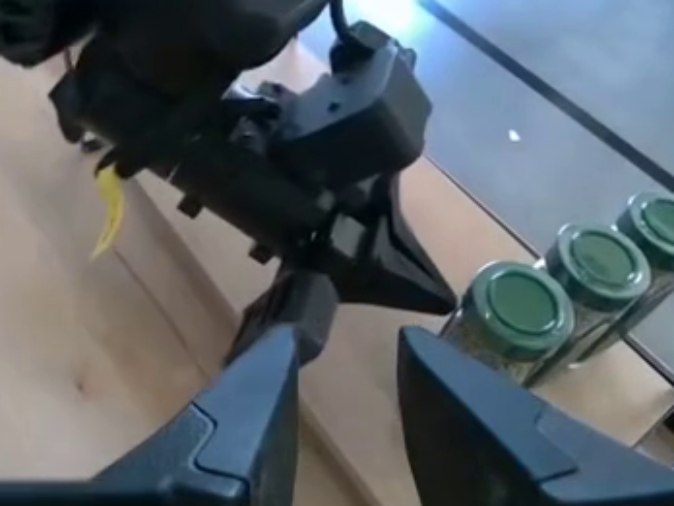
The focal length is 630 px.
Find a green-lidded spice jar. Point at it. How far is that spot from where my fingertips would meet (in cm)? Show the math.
Where the fingertips would meet: at (353, 351), depth ≈ 10.9 cm
Green-lidded spice jar: at (510, 324), depth ≈ 25.8 cm
Ahead = object depth − fingertip depth = 25.8 − 10.9 = 14.9 cm
Right of the fingertips ≈ 7.9 cm
Down from the fingertips ≈ 1.5 cm
Straight-line distance = √(ahead² + right² + down²) = √(14.9² + 7.9² + 1.5²) = 16.9 cm
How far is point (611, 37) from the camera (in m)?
2.333
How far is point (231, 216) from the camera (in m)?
0.290
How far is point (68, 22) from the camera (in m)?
0.253
